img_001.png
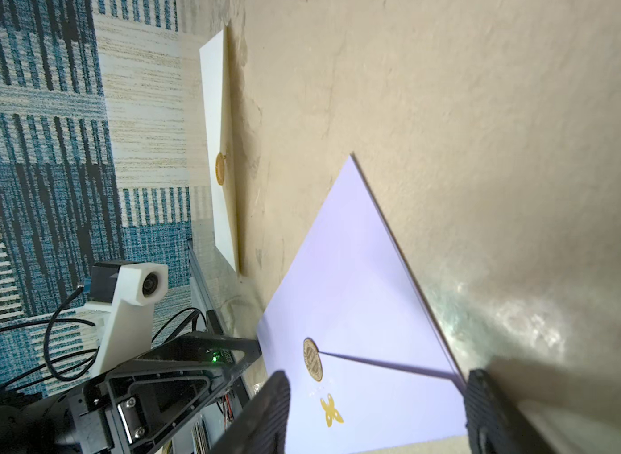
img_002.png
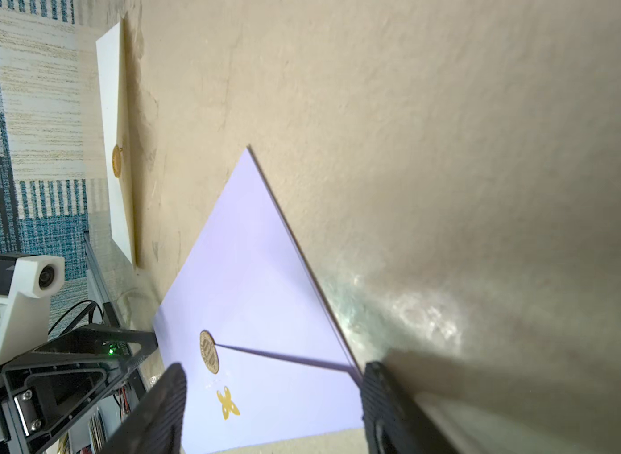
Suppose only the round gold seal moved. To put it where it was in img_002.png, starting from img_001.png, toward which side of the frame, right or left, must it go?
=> left
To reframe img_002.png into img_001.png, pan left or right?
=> left
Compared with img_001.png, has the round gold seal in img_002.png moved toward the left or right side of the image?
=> left
